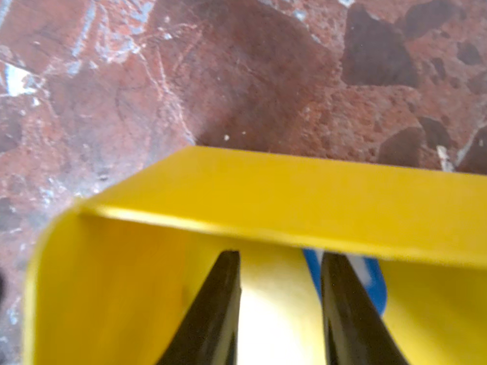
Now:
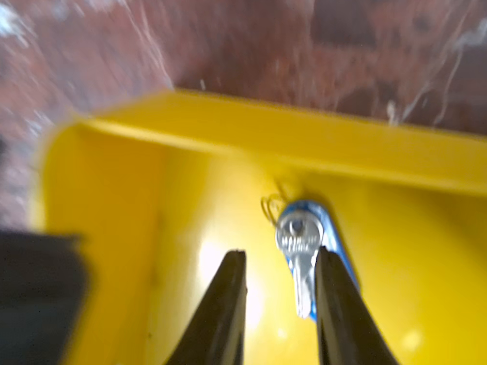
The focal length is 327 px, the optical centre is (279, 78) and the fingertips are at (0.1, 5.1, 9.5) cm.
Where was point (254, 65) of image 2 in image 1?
[282, 112]
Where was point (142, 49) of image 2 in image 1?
[160, 102]
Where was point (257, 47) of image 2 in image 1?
[284, 92]
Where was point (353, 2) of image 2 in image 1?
[388, 35]
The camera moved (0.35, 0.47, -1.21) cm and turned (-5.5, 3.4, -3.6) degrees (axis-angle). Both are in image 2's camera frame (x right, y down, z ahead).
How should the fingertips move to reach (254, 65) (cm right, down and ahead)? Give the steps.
Same point in image 1: (282, 112)
Lens distortion: small, but non-square pixels can throw off triangulation
Depth ~ 12.7 cm
Right of the camera = (x - centre x) * depth / focal length = (254 - 279) * 12.7 / 327 = -1.0 cm
Down from the camera = (y - centre y) * depth / focal length = (65 - 78) * 12.7 / 327 = -0.5 cm
From the fingertips = (right, down, depth) - fingertips = (-1.0, -0.5, 12.7) - (0.1, 5.1, 9.5) = (-1.1, -5.6, 3.2) cm
Between the fingers? no
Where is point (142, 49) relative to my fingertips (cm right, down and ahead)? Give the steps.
Same point in image 1: (160, 102)
Lens distortion: small, but non-square pixels can throw off triangulation
Depth ~ 12.5 cm
Right of the camera = (x - centre x) * depth / focal length = (142 - 279) * 12.5 / 327 = -5.2 cm
Down from the camera = (y - centre y) * depth / focal length = (49 - 78) * 12.5 / 327 = -1.1 cm
From the fingertips = (right, down, depth) - fingertips = (-5.2, -1.1, 12.5) - (0.1, 5.1, 9.5) = (-5.3, -6.2, 3.0) cm
Between the fingers? no
